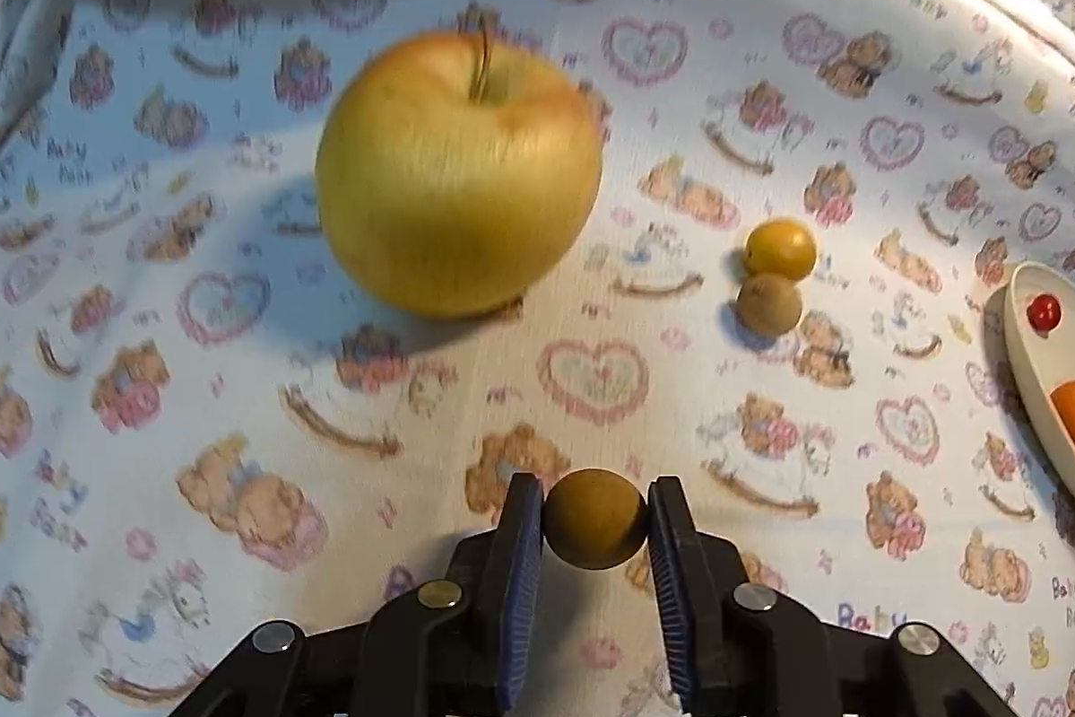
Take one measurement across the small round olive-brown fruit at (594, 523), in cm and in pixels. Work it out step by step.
Actual size ≈ 2.2 cm
Opposite edges: (594, 468), (594, 570)
Size in the image = 570 - 468 = 102 px
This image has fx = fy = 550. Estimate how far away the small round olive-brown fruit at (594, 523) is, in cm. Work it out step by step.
Distance from the camera = focal length · actual size / size in the image = 550 · 2.2 / 102 = 11.9 cm
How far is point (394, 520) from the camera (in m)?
0.134
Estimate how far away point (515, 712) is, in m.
0.112
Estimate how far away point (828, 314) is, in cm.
22.1
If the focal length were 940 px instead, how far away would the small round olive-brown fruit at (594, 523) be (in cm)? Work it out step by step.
Distance from the camera = focal length · actual size / size in the image = 940 · 2.2 / 102 = 20.3 cm
